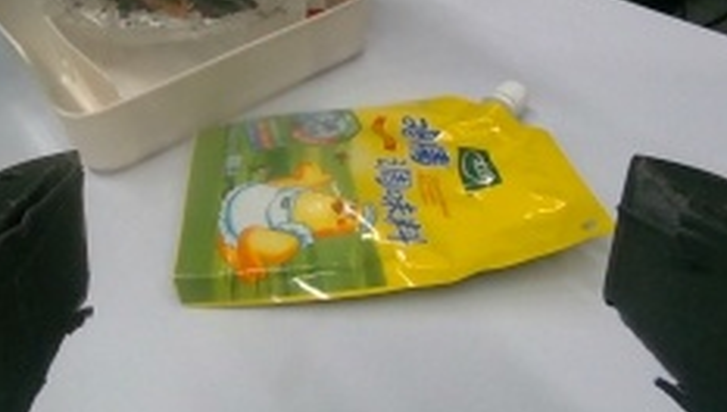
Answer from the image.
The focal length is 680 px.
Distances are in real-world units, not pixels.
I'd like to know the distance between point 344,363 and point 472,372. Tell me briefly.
Around 5.3 centimetres.
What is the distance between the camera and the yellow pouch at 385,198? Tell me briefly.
34.7 centimetres.
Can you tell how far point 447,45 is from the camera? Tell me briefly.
Roughly 48.4 centimetres.
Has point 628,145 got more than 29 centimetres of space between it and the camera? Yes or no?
yes
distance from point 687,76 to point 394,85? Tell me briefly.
Approximately 17.9 centimetres.
